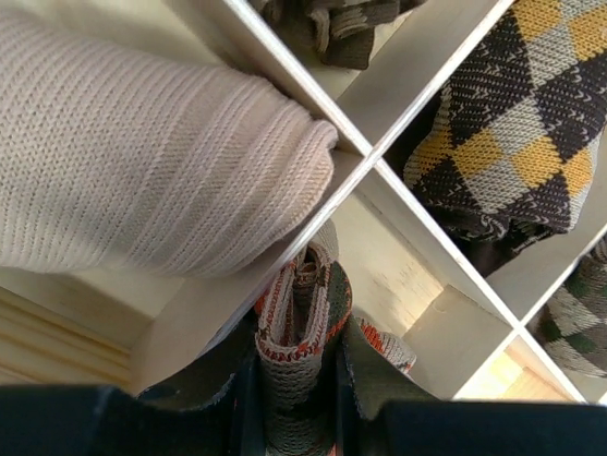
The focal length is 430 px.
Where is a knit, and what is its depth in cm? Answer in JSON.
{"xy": [125, 158], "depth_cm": 8.6}
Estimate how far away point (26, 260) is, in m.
0.097
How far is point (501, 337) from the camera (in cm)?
18.3
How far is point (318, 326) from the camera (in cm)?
11.1
